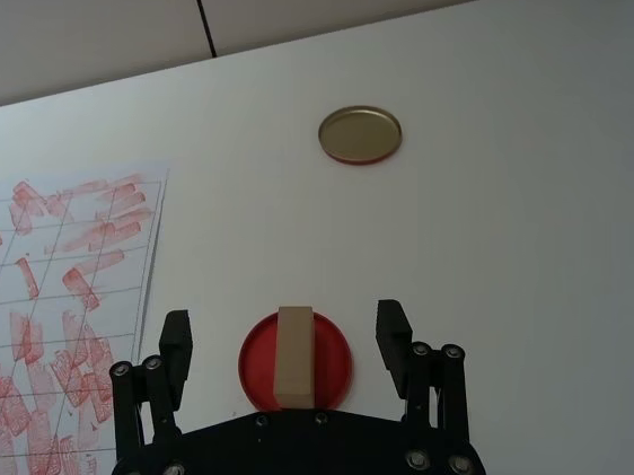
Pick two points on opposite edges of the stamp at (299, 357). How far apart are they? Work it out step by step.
True size ≈ 1.9 cm
Edge pixels: (276, 357), (314, 357)
Size in the image = 314 - 276 = 38 px
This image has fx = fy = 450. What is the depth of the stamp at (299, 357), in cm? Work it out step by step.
Depth = focal length × true size / size in the image = 450 × 1.9 / 38 = 22.5 cm
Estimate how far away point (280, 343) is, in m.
0.231
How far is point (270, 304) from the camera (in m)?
0.289
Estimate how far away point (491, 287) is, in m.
0.276
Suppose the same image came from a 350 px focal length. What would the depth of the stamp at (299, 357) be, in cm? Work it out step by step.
Depth = focal length × true size / size in the image = 350 × 1.9 / 38 = 17.5 cm
